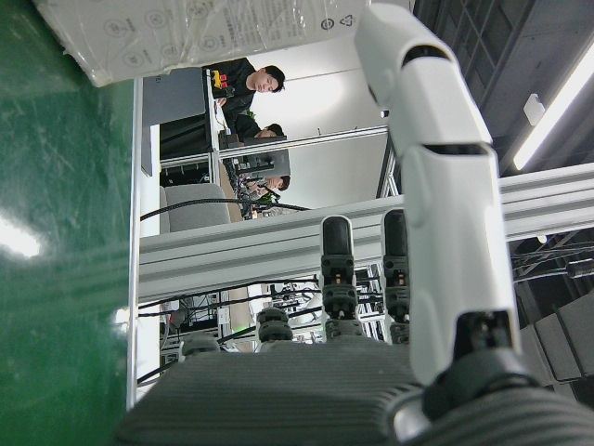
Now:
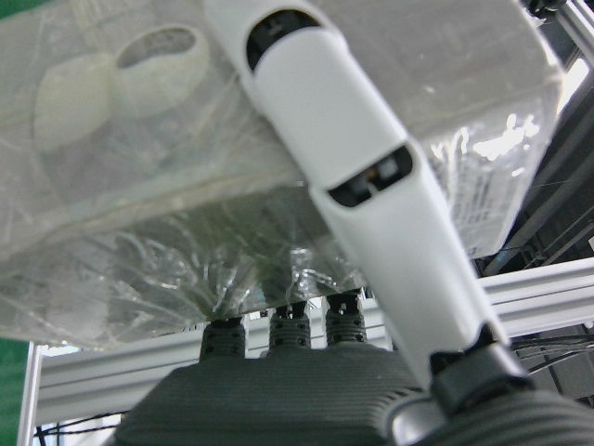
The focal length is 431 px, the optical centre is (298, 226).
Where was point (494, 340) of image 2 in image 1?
on the gripper
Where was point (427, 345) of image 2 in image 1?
moved
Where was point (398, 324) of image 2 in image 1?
moved
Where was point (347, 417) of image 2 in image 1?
moved
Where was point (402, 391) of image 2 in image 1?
on the gripper
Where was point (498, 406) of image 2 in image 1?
on the gripper
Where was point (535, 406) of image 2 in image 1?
on the gripper
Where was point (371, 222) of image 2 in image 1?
moved
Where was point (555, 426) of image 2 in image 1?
on the gripper
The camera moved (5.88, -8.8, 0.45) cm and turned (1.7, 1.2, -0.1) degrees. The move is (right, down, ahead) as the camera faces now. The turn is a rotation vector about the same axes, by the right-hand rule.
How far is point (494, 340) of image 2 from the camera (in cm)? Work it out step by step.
In image 1: it moves with the camera, so can't triangulate
Estimated depth ≈ 8.0 cm
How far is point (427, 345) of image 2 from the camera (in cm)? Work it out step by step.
In image 1: it moved, so can't triangulate
Estimated depth ≈ 8.2 cm
